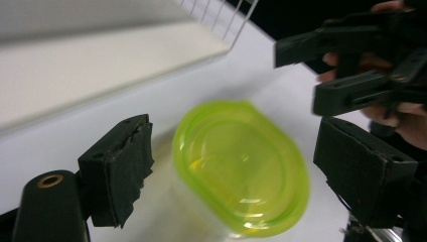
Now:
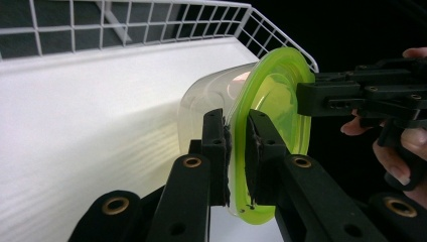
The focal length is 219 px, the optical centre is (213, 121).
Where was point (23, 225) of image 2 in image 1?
out of view
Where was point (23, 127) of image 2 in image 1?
out of view
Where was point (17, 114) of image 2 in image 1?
out of view
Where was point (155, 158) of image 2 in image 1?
out of view
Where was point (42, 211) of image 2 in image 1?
out of view
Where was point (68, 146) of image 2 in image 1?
out of view
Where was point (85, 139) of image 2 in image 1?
out of view
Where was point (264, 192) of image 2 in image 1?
on the gripper
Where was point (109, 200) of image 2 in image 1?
on the gripper
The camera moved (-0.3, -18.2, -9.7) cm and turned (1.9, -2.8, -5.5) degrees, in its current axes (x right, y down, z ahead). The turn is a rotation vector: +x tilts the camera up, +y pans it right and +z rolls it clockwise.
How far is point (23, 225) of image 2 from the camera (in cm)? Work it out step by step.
Match in image 1: out of view, so can't triangulate
Depth ≈ 11.2 cm
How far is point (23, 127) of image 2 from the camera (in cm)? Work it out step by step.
Match in image 1: out of view, so can't triangulate
Depth ≈ 14.1 cm
